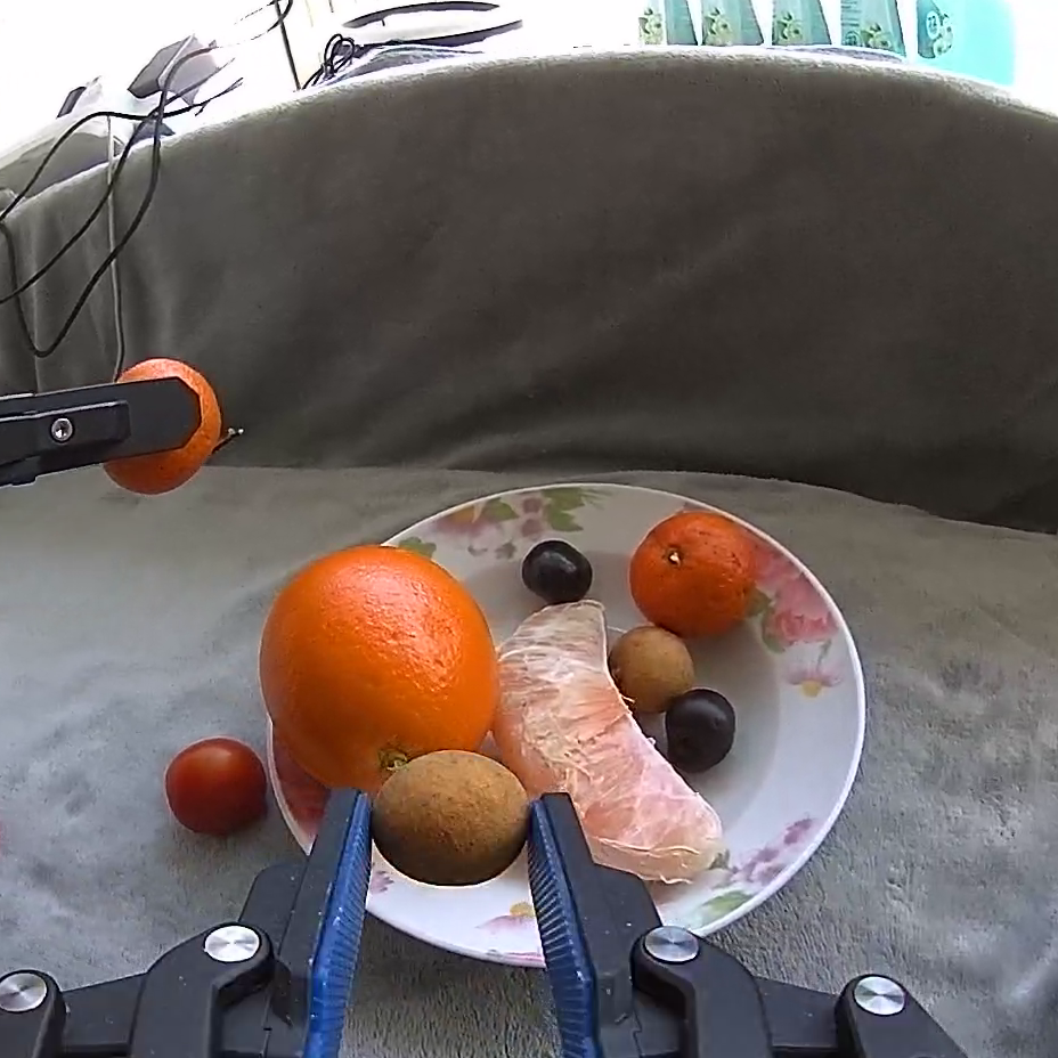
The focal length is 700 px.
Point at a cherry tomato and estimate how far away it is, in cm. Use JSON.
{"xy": [211, 780], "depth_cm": 20.5}
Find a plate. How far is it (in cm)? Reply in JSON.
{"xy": [788, 672], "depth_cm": 19.3}
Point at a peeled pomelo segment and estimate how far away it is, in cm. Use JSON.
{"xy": [566, 729], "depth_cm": 18.2}
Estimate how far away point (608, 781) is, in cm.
16.9
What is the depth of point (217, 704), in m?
0.257
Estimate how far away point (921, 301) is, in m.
0.215
